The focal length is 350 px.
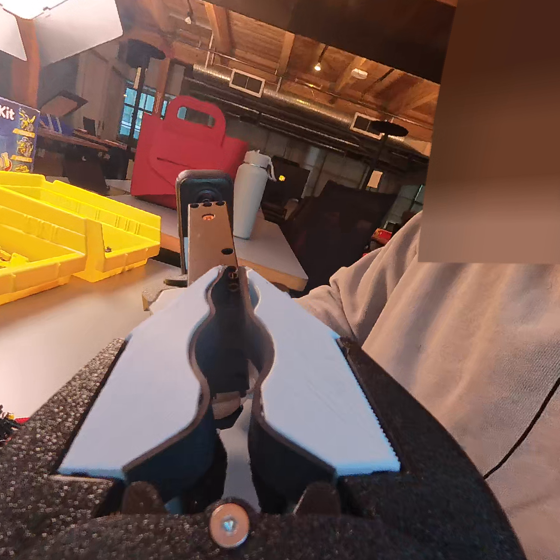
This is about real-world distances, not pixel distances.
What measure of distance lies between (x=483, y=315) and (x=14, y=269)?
0.464 meters

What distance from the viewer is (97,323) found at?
0.419 meters

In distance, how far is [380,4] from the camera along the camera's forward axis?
374.7cm

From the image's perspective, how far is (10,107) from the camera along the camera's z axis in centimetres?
58.8

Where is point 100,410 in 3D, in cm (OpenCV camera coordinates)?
(-3.9, 2.9, 6.8)

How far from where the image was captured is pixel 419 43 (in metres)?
3.898

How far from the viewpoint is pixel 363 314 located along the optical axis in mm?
424

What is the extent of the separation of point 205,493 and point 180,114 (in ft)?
5.743

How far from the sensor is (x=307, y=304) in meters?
0.449

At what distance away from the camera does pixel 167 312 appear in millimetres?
102

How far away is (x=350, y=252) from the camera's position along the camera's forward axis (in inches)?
49.62

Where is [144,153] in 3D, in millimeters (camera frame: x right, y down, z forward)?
(-429, -386, 1067)

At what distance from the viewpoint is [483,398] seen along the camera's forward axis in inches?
9.16

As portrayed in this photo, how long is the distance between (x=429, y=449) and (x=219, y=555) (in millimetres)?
45

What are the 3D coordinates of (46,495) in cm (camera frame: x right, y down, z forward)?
(-4.0, 3.7, 5.2)

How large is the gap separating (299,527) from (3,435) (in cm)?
27.4
